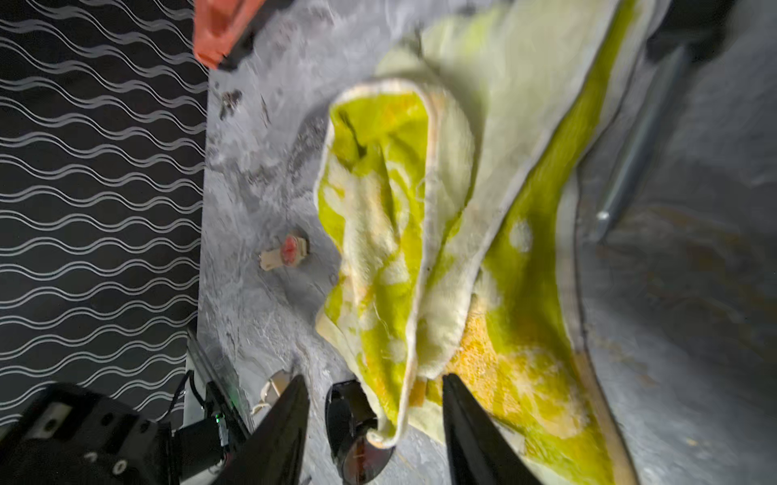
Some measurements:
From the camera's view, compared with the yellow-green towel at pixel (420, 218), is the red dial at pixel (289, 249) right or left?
Left
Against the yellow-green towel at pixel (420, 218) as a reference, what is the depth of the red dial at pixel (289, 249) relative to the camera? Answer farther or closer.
Farther
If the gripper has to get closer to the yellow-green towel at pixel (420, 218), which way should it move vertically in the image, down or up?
Up
